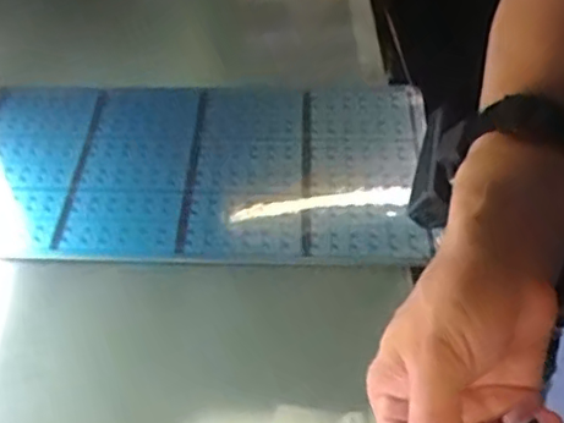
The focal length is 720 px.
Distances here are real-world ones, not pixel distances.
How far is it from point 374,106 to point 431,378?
610 millimetres

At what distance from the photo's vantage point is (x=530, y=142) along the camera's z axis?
0.365 metres

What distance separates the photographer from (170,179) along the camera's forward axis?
0.787m

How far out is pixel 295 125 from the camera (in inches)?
34.18

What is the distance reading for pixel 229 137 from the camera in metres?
0.836

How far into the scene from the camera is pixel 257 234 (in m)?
0.740

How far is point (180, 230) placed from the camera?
73.6 cm

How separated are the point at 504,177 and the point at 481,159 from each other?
0.022m

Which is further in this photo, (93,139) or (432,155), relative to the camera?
(93,139)

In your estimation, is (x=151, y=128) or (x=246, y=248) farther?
(x=151, y=128)

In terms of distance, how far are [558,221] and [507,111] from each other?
0.066 meters

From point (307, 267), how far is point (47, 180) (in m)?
0.303

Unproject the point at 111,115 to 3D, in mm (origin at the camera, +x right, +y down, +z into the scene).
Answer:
(-201, -113, 847)

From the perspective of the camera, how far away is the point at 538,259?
347 mm

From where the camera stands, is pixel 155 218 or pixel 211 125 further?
pixel 211 125

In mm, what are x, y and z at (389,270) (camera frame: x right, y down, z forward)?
(106, 58, 718)

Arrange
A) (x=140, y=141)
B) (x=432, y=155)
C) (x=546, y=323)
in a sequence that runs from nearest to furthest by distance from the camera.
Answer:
1. (x=546, y=323)
2. (x=432, y=155)
3. (x=140, y=141)

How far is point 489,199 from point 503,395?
0.093 metres

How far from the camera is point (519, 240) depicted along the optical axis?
34.3 cm

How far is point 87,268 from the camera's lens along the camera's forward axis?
69.7cm

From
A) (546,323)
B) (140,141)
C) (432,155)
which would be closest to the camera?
(546,323)

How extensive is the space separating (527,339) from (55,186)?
0.574 m

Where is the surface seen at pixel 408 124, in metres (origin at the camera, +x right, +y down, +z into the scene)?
(0.152, -0.106, 0.882)
